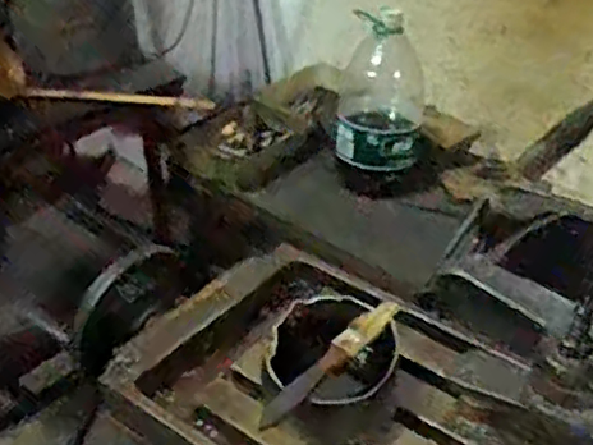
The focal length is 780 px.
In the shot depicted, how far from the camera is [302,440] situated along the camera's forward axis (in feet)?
1.905

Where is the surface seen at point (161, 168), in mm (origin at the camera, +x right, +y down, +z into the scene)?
(-307, -123, 1806)

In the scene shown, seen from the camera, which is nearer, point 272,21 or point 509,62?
point 509,62

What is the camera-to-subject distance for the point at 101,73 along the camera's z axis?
165.9cm

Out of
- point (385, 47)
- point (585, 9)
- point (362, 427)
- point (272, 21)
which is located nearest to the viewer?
point (362, 427)

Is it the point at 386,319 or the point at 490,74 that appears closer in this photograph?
the point at 386,319

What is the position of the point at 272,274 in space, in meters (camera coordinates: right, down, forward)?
(-0.022, 0.050, 0.746)

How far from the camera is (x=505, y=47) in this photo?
72.05 inches

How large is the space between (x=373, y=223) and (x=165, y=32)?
36.37 inches

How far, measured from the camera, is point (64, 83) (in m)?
1.638

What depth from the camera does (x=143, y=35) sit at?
2.205 m

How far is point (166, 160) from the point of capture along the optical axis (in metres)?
1.798

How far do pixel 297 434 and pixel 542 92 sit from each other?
4.662 feet

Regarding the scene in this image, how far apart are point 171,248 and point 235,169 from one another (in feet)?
0.777

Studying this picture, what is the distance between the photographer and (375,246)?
170.7 cm

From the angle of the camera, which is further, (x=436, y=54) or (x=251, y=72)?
(x=251, y=72)

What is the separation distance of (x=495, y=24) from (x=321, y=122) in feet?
1.519

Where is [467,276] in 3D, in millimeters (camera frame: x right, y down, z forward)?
(163, 52, 741)

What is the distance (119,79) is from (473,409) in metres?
1.268

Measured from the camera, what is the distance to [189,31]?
2.256 m

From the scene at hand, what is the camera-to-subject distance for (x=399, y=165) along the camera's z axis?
1.613 m

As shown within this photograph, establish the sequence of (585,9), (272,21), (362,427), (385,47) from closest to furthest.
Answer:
(362,427) → (385,47) → (585,9) → (272,21)

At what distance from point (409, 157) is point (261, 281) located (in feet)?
2.946
